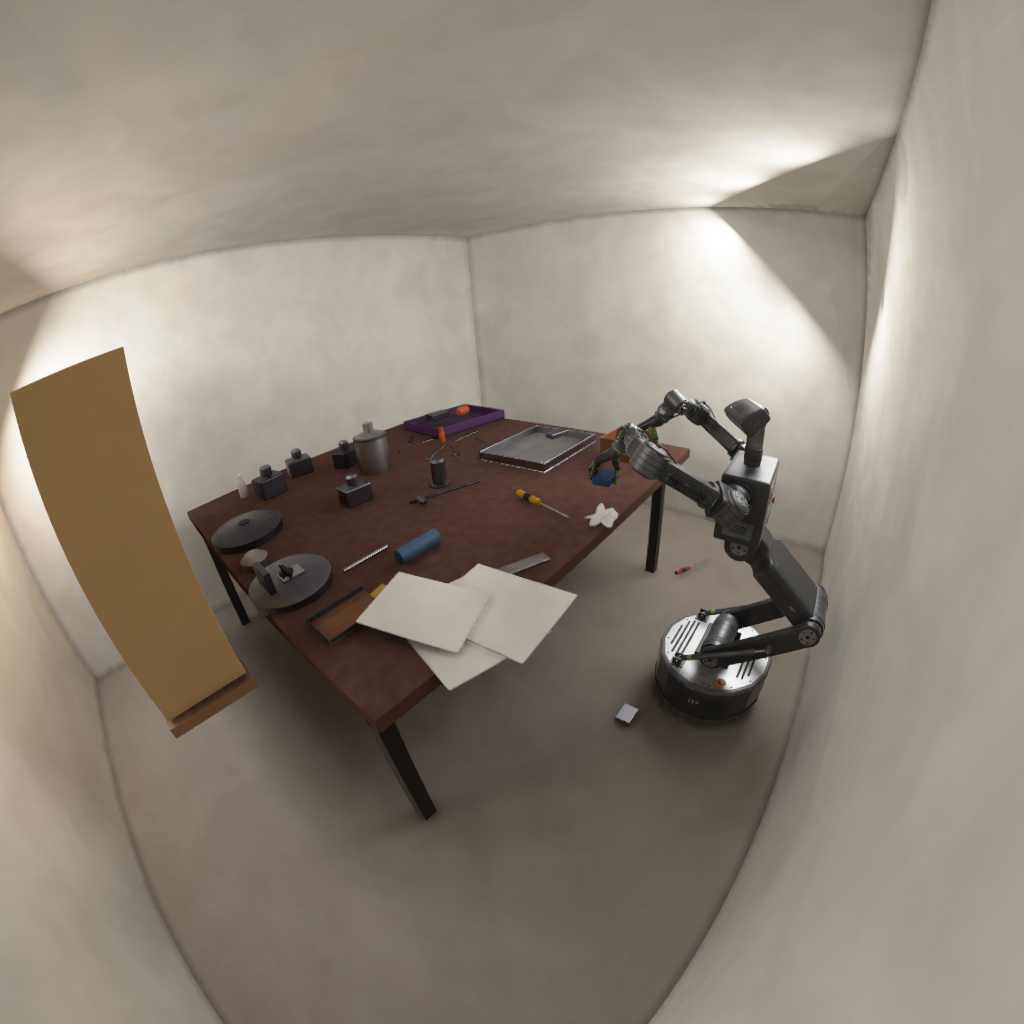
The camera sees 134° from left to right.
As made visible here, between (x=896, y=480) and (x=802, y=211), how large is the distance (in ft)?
6.766

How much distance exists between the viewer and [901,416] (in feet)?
3.145

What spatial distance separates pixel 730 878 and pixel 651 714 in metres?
0.821

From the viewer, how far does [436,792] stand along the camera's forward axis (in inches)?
57.13

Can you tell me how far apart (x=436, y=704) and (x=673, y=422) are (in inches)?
97.91

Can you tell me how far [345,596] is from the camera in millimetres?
1282

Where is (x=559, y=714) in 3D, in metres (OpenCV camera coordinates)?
(0.208, 0.887, 1.775)

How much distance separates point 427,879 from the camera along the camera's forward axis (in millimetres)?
1116

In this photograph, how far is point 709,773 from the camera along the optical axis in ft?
4.585

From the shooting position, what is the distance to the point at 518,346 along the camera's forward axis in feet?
11.965

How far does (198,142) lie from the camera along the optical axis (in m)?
0.703

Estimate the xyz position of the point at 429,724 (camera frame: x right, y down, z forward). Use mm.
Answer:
(-365, 940, 1762)

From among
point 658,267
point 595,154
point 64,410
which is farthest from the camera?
point 658,267

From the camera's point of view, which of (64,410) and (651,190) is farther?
(651,190)

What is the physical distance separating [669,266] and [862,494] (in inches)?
77.76

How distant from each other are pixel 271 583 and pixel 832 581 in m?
2.535

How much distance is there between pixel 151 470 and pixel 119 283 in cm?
197.9

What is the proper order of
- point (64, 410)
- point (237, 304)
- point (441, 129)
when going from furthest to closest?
point (237, 304) → point (441, 129) → point (64, 410)

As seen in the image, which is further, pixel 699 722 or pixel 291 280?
pixel 291 280

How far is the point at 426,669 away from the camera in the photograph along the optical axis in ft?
3.410

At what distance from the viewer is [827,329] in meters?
2.069

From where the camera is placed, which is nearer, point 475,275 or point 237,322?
point 237,322

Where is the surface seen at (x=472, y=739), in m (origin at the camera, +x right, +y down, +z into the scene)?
(-0.167, 0.964, 1.683)
